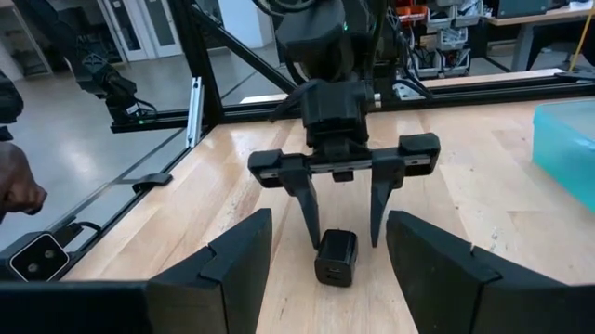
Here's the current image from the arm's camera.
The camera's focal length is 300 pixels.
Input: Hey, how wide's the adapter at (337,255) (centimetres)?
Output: 3.2 cm
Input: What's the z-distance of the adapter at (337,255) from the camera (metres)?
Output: 0.254 m
